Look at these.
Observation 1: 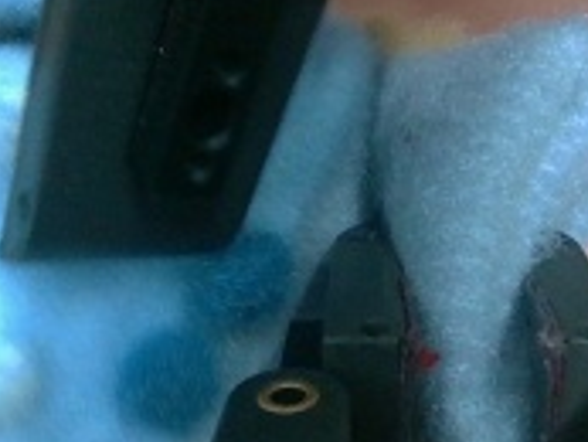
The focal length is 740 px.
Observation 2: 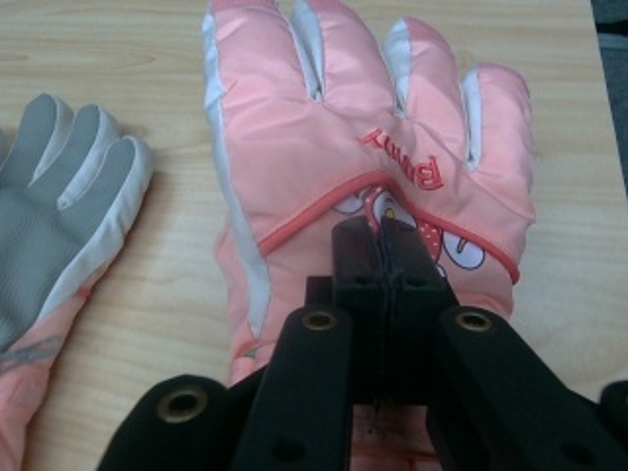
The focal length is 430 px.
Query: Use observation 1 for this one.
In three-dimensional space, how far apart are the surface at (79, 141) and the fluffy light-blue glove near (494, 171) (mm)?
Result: 54 millimeters.
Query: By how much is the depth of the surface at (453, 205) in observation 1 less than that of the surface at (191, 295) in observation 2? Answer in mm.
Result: 127 millimeters.
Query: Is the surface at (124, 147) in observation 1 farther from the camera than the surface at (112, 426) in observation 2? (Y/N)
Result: N.
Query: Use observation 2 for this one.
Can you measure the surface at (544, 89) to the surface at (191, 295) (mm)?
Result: 235 millimeters.
